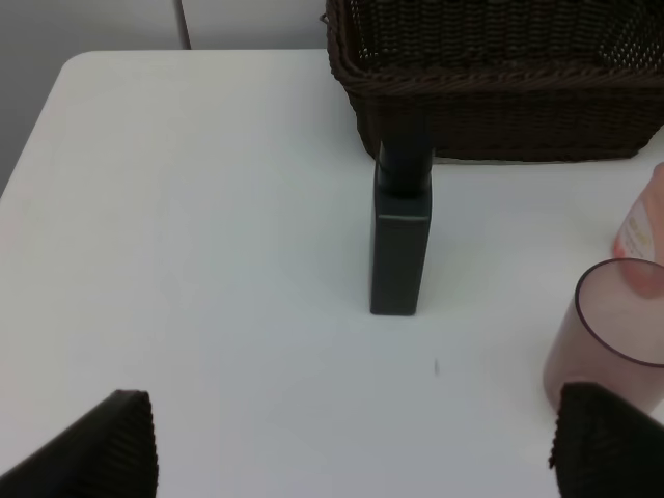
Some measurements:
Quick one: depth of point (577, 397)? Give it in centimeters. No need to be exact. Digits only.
10

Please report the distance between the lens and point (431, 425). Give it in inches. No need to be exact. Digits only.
16

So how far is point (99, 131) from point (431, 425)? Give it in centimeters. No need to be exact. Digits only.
40

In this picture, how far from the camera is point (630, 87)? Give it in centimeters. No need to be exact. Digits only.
45

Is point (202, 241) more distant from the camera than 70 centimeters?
No.

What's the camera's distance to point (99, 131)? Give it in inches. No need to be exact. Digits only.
23

